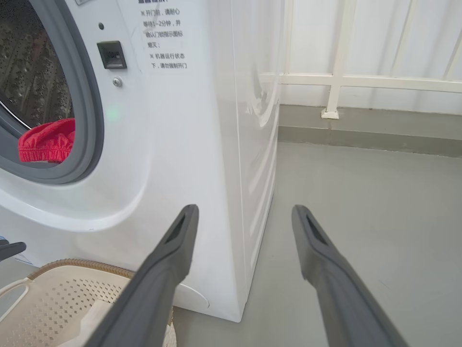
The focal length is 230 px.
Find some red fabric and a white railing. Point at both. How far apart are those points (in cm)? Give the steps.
Red fabric: at (46, 142), depth ≈ 31.7 cm
White railing: at (337, 80), depth ≈ 101.9 cm
Offset across the image ≈ 81.9 cm
Depth offset = 101.9 − 31.7 = 70.2 cm
Straight-line distance = √(offset across the image² + depth offset²) = √(81.9² + 70.2²) = 107.9 cm
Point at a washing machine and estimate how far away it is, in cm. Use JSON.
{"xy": [157, 69], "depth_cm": 18.2}
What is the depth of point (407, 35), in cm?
88.6
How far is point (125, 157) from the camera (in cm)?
28.0
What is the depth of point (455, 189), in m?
0.768
